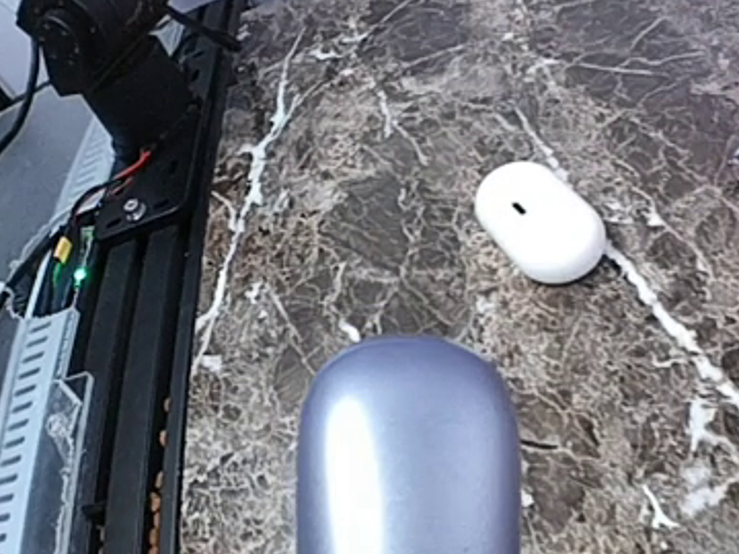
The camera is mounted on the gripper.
When you look at this picture and think about how far things are from the camera, which would you say is nearer, the spot at <181, 163> or the spot at <85, 524>? Tell me briefly. That's the spot at <85, 524>.
How far back from the lens is the spot at <368, 48>? Round it. Tell me briefly. Somewhere near 0.45 m.
is the camera less than 0.7 m away from the spot at <364, 265>
Write 1 for yes and 0 for no. 1
If you stretched a string from the spot at <85, 524> straight to the spot at <419, 475>, how long would it be? Round it. Tell me briefly. My estimate is 0.26 m.
